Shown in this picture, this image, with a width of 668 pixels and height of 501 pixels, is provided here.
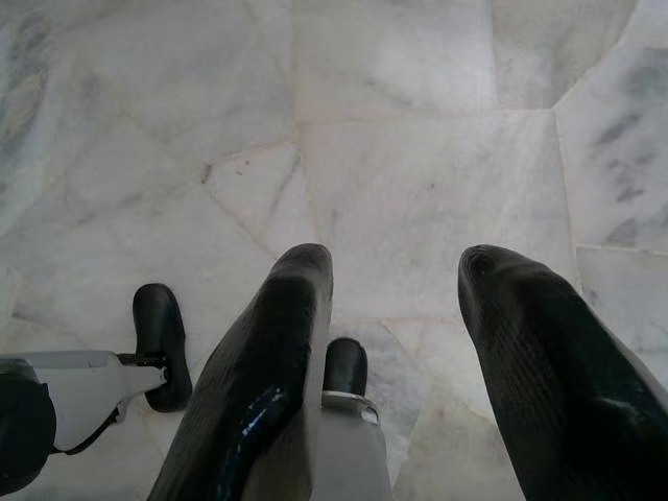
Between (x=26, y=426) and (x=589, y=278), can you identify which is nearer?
(x=26, y=426)

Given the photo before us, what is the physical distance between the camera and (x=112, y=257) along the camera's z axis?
2.219 ft

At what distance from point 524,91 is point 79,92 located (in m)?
0.722

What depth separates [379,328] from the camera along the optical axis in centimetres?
62.9

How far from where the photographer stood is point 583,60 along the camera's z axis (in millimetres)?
641

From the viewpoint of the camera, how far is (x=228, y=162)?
26.47 inches

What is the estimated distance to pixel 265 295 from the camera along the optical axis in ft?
0.226

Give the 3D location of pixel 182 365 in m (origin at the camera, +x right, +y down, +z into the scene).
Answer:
(-0.225, 0.182, 0.629)

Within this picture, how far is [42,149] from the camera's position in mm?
704

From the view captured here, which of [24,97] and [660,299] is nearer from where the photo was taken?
[660,299]

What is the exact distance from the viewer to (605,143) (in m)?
0.628

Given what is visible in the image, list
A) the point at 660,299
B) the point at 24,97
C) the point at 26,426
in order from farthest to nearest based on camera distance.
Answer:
the point at 24,97 > the point at 660,299 > the point at 26,426

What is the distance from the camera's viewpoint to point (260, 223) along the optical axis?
0.660 meters

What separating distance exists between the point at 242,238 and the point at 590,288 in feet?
1.723

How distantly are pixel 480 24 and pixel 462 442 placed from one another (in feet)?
2.076

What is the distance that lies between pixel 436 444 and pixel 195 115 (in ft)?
2.053

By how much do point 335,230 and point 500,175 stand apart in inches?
10.33

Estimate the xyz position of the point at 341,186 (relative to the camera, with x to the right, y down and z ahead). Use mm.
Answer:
(14, -89, 654)

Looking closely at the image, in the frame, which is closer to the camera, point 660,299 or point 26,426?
point 26,426

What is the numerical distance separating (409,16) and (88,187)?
1.932 ft

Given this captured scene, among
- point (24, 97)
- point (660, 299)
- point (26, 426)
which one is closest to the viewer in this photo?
point (26, 426)

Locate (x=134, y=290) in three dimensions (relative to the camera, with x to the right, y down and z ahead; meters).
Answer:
(-0.315, 0.074, 0.669)

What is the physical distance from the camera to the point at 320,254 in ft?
0.279
